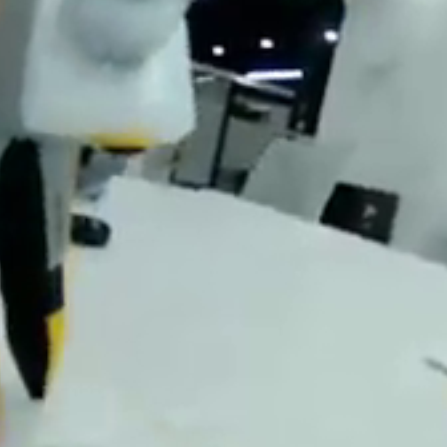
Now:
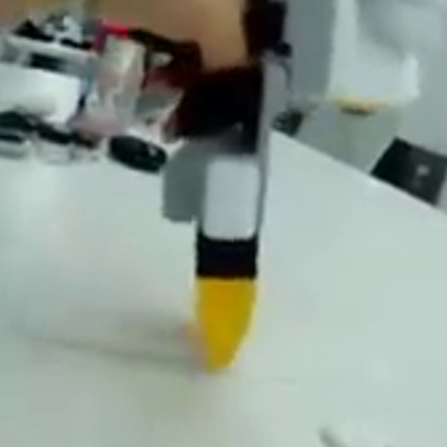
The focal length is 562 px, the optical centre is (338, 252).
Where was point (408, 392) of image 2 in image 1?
[363, 428]
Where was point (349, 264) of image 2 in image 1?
[298, 312]
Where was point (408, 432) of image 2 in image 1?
out of view
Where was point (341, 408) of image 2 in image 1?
out of view
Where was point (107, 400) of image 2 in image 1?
out of view
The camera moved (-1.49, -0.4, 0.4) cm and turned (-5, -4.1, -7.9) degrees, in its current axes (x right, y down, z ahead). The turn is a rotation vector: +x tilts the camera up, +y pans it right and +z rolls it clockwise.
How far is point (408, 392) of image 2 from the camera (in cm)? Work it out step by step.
In image 1: (363, 428)
Lens distortion: too large to triangulate
Depth: about 31.1 cm
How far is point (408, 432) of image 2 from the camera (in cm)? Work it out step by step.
In image 1: out of view, so can't triangulate
Depth: about 26.7 cm
